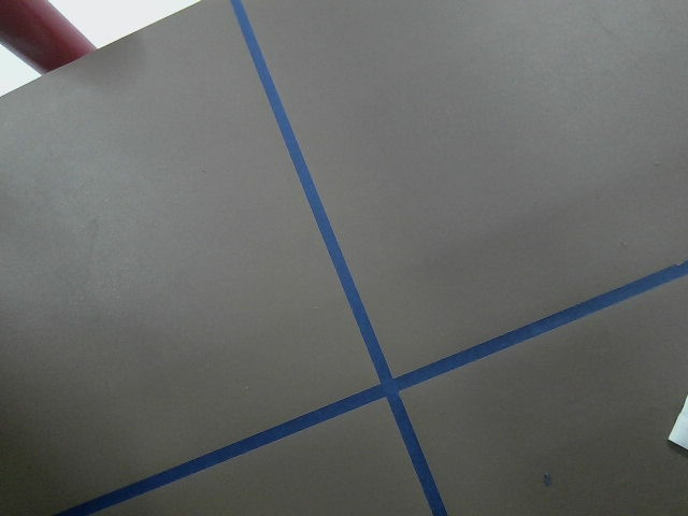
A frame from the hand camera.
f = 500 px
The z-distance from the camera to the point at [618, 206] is 0.385 meters.
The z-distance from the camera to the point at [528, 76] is 0.417 meters.
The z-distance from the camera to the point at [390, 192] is 0.415 meters.
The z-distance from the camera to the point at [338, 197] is 0.421 meters.
